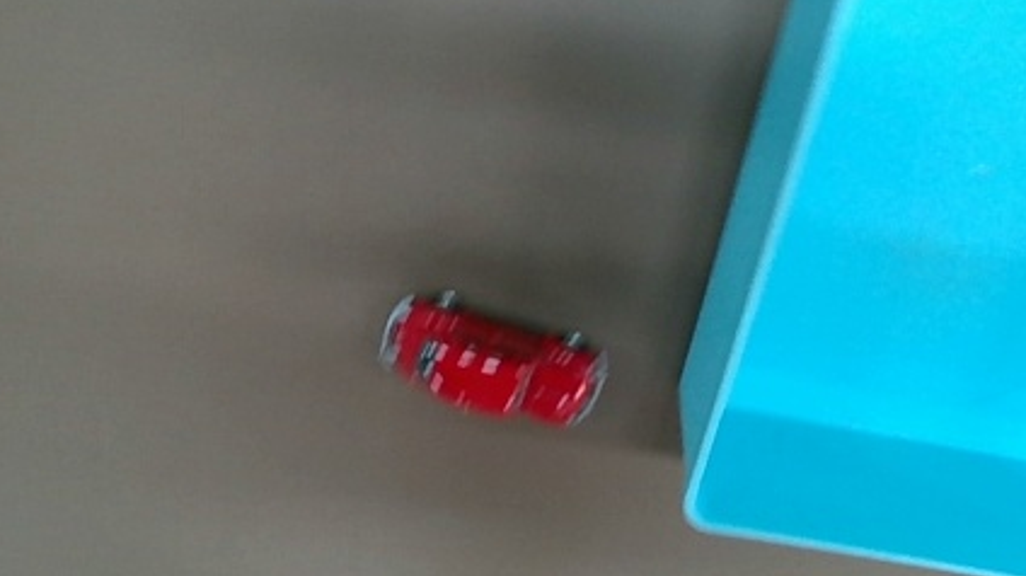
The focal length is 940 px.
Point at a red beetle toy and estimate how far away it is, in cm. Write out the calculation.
Pixel: (477, 361)
Edges: (385, 327), (596, 396)
Size in pixels = √((596 - 385)² + (396 - 327)²) = 222 px
Real size ≈ 11.6 cm
Depth = focal length × real size / size in pixels = 940 × 11.6 / 222 = 49.1 cm
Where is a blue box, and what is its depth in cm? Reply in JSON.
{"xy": [961, 361], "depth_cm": 48.6}
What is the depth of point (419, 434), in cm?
52.8
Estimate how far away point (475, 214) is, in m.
0.474
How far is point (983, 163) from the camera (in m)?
0.446
